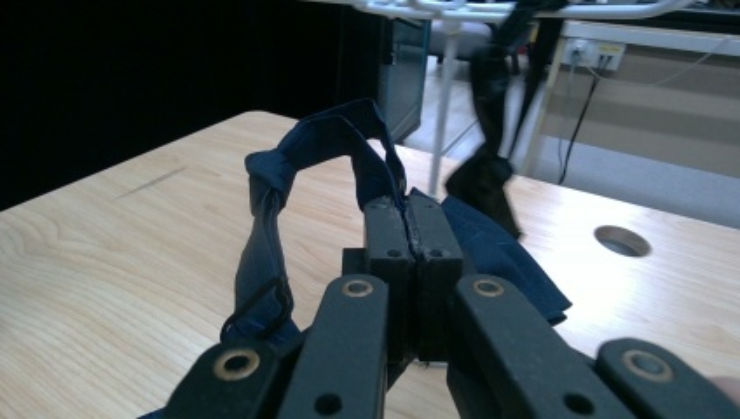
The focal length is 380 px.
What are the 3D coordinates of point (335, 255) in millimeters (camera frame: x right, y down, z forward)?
(-29, 41, 335)

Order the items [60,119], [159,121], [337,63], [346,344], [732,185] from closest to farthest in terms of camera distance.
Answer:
[346,344] → [60,119] → [159,121] → [337,63] → [732,185]

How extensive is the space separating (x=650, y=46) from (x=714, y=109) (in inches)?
10.92

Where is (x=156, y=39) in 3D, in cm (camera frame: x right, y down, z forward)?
(-60.4, -48.2, 106.8)

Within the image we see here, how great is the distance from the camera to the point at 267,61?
1427 millimetres

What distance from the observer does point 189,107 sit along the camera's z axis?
1246mm

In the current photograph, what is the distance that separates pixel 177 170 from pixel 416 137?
6.148ft

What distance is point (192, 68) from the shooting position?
1206 mm

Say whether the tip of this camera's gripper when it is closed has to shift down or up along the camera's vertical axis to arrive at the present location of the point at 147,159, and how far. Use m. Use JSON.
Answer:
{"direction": "up", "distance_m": 0.069}

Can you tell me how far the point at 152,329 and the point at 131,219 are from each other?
154 millimetres

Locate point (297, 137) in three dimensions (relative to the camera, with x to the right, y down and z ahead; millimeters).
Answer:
(-26, -26, 138)

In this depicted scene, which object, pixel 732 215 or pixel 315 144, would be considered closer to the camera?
pixel 315 144

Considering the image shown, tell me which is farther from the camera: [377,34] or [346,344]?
[377,34]

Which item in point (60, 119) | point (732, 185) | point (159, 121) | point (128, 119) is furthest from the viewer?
point (732, 185)

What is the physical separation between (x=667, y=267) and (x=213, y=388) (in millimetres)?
409

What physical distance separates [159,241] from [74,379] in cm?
13.5

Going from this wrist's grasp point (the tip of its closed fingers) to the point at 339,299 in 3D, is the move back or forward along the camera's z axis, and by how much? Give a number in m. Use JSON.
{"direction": "back", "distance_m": 0.044}

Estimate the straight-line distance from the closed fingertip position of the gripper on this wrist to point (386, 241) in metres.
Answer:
0.026

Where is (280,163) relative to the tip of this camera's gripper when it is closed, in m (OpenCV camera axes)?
(-0.040, -0.023, 0.022)

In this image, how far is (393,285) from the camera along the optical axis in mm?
81

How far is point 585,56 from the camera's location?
4.012 feet

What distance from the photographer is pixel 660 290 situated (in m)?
0.314

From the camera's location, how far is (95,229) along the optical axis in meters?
0.357

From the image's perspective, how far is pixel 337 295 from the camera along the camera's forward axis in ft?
0.228

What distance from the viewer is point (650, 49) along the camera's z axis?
1.140 metres

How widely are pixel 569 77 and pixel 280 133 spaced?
1.144m

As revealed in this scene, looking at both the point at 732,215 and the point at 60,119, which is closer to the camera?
the point at 60,119
